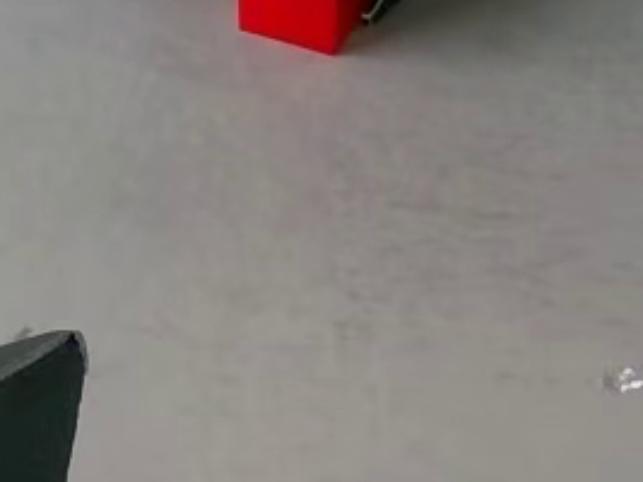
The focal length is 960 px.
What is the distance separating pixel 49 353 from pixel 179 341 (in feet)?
0.384

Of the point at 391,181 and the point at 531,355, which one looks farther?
the point at 391,181

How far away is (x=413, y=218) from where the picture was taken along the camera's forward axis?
23.6cm

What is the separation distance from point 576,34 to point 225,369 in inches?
6.21

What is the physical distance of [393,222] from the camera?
234 mm

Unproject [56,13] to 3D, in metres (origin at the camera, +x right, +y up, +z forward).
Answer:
(-0.080, 0.069, 0.293)

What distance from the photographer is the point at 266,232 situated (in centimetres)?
23.1

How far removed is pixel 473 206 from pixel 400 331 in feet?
0.149

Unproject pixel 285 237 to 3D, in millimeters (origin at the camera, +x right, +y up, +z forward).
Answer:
(-9, 1, 230)

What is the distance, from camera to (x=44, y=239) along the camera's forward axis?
228 millimetres

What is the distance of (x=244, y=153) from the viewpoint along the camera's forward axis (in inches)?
9.87

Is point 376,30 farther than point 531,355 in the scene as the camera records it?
Yes

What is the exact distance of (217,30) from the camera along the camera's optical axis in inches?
11.37

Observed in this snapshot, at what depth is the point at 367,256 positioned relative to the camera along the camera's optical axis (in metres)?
0.226

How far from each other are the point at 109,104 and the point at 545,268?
126 mm

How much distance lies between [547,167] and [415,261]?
0.049 metres

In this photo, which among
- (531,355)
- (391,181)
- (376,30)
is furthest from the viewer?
(376,30)

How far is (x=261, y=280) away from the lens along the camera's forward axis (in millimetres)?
220

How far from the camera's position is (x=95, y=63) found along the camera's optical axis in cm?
27.7

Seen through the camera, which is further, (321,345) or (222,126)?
(222,126)

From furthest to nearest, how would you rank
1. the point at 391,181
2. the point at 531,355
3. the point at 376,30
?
the point at 376,30 → the point at 391,181 → the point at 531,355

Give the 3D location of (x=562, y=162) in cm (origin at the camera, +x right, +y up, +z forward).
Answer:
(6.3, 2.0, 24.9)

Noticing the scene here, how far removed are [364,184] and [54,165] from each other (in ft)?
0.262
